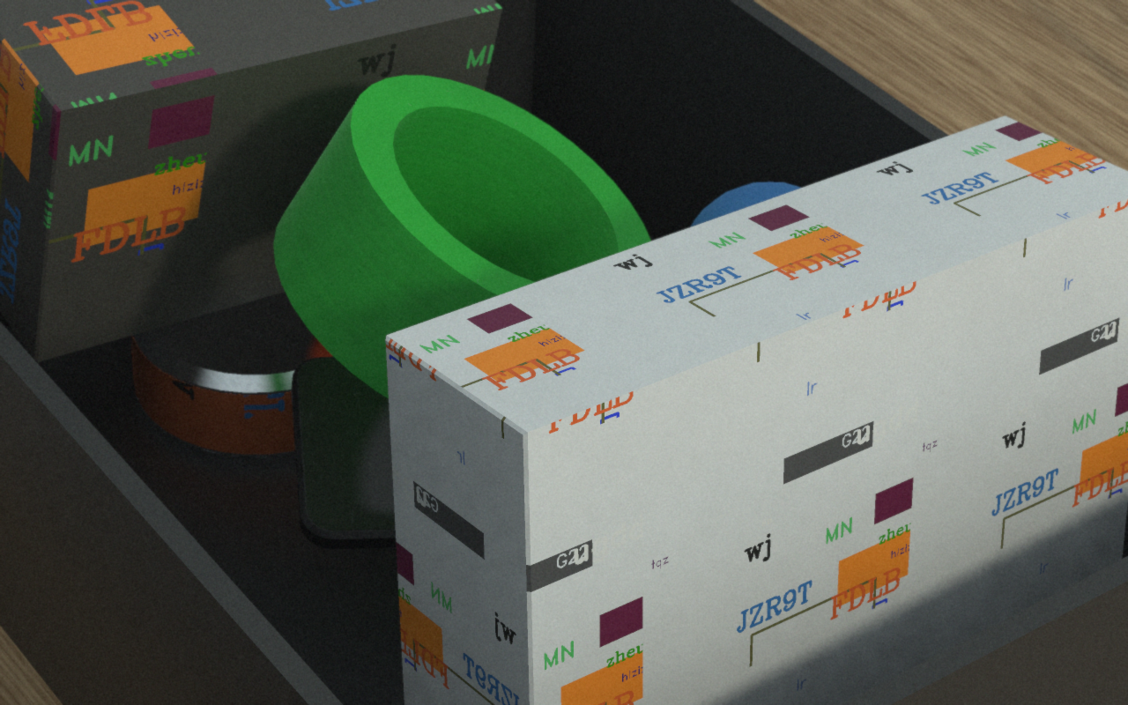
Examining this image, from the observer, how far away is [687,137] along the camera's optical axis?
968 mm

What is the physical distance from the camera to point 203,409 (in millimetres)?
886

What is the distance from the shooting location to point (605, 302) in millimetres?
682

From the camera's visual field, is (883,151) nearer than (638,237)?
No

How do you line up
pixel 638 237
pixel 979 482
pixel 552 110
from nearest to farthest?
pixel 979 482 < pixel 638 237 < pixel 552 110

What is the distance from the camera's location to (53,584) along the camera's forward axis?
2.558 ft

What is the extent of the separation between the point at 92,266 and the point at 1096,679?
32.4cm

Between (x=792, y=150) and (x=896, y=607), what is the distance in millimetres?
227

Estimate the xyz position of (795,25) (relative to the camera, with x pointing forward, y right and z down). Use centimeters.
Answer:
(114.3, 9.7, -13.8)

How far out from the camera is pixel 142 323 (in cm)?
85.5

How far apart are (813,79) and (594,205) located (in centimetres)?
11.4

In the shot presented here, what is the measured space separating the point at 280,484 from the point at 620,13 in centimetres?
21.8

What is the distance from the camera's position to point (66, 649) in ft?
2.591

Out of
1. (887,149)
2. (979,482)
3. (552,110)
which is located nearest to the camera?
(979,482)

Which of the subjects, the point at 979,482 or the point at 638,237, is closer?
the point at 979,482

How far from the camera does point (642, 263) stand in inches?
27.58

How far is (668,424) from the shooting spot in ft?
2.148

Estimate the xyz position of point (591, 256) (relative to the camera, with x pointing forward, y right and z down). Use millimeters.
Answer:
(820, 8, -29)

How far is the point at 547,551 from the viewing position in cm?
64.6

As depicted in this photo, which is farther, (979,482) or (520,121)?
(520,121)

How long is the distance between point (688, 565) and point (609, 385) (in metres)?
0.060

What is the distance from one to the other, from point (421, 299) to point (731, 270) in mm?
103

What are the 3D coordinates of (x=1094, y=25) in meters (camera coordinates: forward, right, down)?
(1.153, 0.225, -0.139)
